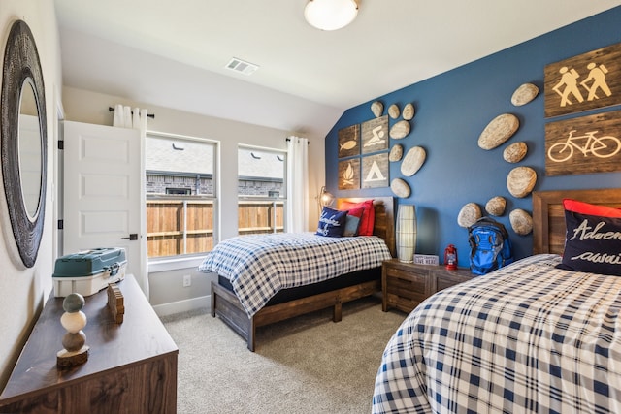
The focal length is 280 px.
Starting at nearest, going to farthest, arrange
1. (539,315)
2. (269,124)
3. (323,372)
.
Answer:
(539,315)
(323,372)
(269,124)

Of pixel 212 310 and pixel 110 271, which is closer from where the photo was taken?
pixel 110 271

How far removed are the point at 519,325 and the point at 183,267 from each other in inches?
127

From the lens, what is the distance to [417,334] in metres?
1.14

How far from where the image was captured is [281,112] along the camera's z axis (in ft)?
12.7

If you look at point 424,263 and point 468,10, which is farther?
point 424,263

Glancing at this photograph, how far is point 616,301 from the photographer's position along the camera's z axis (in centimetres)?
112

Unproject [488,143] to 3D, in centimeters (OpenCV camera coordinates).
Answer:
(172, -62, 274)

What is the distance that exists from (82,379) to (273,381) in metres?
1.39

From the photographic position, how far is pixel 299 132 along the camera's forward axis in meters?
4.36

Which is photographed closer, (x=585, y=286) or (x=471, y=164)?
(x=585, y=286)

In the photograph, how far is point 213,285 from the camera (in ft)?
9.82

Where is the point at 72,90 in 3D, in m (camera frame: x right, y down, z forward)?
(-2.29, -1.12, 2.72)

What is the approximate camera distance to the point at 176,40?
2473mm

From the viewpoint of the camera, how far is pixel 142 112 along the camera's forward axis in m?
2.97

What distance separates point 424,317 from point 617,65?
2516mm

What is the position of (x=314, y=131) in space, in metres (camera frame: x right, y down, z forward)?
(0.07, -1.20, 4.47)

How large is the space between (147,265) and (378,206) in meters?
2.80

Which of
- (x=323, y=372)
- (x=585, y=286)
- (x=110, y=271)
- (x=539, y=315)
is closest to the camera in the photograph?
(x=539, y=315)

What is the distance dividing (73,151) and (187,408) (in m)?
2.39

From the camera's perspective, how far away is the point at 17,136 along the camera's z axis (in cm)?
95

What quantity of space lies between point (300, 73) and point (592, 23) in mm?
2486

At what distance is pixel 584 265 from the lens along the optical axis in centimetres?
164
